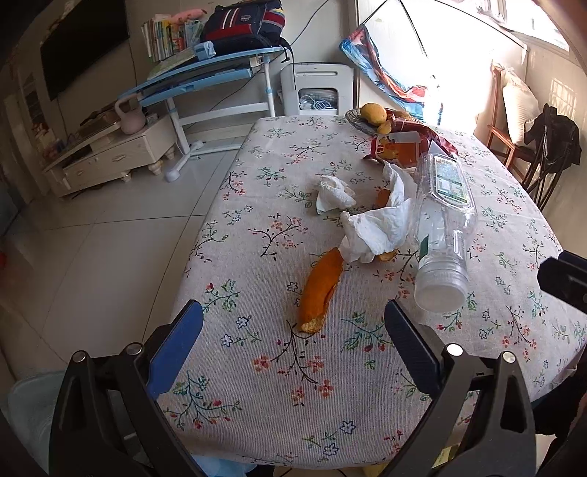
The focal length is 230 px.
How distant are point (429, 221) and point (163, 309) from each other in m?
0.745

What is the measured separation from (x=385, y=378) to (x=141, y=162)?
4.906 feet

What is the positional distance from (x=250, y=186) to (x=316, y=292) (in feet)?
0.533

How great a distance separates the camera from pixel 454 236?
14.0cm

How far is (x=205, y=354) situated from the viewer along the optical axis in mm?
137

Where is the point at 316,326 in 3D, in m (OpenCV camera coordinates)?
(0.016, 0.059, 0.144)

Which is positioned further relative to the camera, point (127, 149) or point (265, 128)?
point (127, 149)

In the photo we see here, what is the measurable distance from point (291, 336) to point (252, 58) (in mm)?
939

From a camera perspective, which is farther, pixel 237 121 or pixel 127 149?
pixel 237 121

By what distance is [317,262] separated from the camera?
187 mm

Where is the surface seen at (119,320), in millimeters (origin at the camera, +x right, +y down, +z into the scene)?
(-616, 293, 595)

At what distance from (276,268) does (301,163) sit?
0.166 m

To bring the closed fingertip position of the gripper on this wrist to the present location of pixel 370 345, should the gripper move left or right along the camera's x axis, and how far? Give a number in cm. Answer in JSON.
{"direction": "right", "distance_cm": 5.3}

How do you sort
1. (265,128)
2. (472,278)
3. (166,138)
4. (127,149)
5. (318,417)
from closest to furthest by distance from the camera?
(318,417), (472,278), (265,128), (127,149), (166,138)

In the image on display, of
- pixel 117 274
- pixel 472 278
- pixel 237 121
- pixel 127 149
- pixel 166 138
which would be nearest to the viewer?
pixel 472 278

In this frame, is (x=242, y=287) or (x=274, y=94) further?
(x=274, y=94)

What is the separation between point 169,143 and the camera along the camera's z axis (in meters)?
1.199

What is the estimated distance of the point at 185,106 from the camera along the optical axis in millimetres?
1157

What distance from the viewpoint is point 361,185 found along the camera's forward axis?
0.252 m

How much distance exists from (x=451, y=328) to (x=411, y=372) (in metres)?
0.096

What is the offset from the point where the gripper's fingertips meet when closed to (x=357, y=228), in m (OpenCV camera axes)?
(0.040, -0.041, 0.003)

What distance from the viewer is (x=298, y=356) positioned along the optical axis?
135mm

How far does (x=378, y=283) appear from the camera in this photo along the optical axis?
0.168m

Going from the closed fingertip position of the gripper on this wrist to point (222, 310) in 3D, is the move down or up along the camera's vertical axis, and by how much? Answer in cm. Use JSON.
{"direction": "down", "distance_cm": 2.0}

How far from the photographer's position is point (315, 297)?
0.492 ft

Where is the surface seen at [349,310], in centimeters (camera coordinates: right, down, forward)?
(4.2, 5.3, 15.5)

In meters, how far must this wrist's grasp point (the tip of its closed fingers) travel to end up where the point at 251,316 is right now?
0.046
